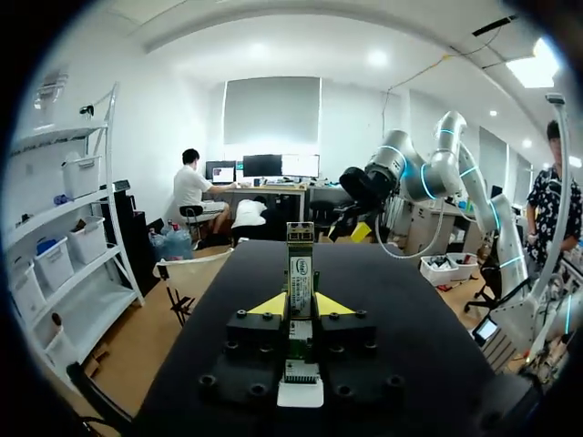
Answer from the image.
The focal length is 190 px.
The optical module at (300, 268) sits 112mm from the camera.
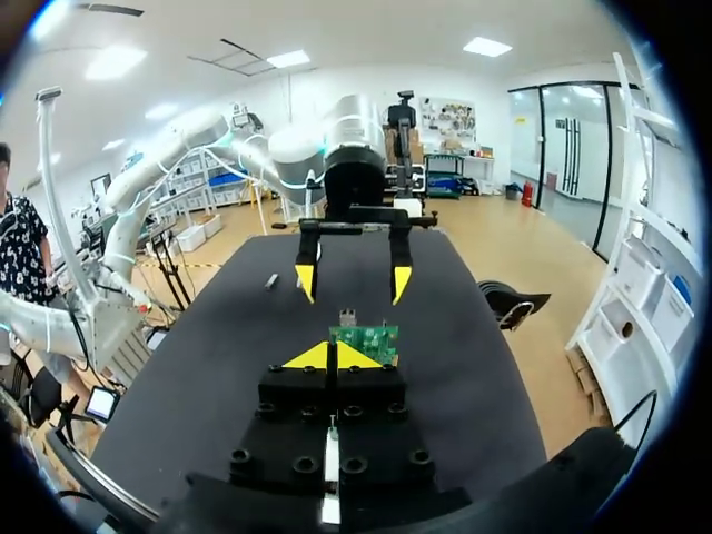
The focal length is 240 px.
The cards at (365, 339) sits 215mm from the camera.
